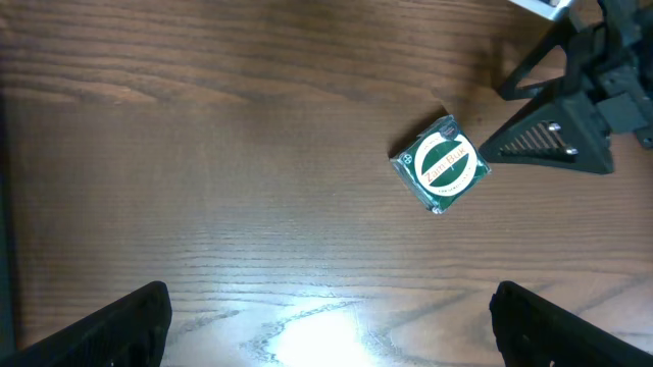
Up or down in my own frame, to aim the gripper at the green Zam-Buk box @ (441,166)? Down
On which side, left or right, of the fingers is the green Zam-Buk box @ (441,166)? Right
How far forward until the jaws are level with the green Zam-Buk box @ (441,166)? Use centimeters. Roughly 19.2 cm
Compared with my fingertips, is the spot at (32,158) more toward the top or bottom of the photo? Top
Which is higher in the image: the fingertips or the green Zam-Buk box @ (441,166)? The green Zam-Buk box @ (441,166)
